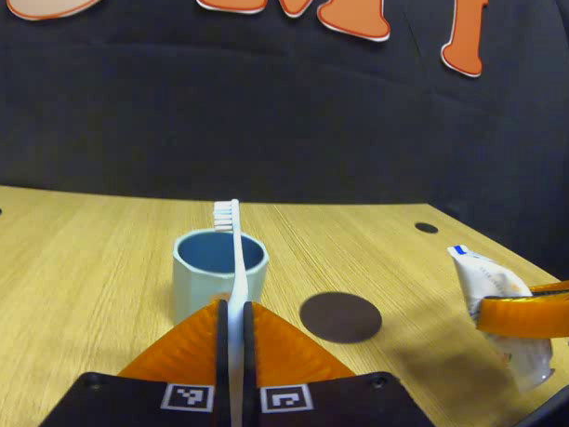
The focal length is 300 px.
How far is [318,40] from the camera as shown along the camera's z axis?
479 mm

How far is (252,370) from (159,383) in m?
0.031

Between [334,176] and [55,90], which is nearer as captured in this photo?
[55,90]

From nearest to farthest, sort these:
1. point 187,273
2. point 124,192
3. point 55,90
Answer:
point 187,273 < point 55,90 < point 124,192

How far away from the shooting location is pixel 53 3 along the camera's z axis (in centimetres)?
27.5

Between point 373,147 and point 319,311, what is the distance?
0.446 meters

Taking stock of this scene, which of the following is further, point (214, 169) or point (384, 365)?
point (214, 169)

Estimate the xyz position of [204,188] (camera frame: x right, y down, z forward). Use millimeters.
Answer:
(-162, -56, 582)

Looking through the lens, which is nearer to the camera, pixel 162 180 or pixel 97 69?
pixel 97 69

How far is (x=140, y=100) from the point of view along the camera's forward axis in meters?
0.449

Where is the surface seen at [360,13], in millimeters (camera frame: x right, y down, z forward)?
(172, -433, 449)

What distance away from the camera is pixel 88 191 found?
1.686ft

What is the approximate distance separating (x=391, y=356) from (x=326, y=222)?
35.6 centimetres

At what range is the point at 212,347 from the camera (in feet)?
0.330

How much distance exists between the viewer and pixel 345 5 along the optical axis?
433 mm

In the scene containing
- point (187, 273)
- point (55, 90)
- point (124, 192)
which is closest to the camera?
point (187, 273)

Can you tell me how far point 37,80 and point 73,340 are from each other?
0.512m

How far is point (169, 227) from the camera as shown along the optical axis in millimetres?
477

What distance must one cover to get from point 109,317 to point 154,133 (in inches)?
15.16

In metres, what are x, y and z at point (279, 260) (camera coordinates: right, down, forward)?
(-0.006, 0.080, 0.447)

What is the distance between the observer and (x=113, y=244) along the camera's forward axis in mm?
390

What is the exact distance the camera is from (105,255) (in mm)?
357

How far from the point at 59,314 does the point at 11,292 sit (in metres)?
0.081
